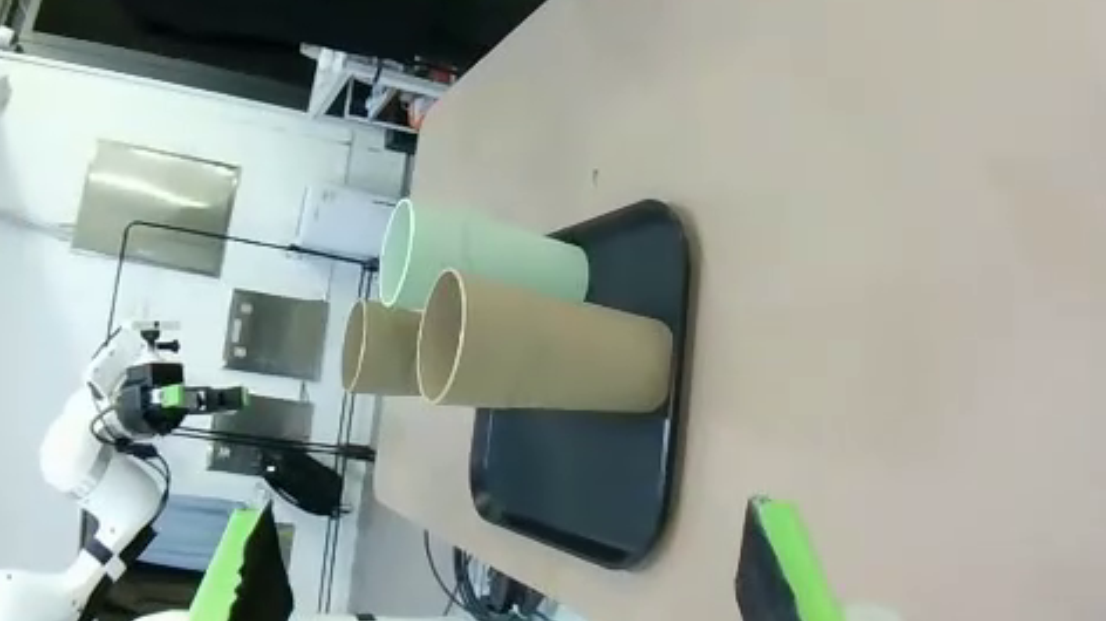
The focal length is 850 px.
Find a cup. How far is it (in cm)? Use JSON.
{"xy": [497, 345], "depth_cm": 49.7}
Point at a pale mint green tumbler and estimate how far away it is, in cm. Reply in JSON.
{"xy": [429, 240], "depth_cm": 62.5}
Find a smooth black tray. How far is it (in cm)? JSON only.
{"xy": [575, 481], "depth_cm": 65.9}
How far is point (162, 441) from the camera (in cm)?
409.4
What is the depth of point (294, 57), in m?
4.435
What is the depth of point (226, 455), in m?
4.194
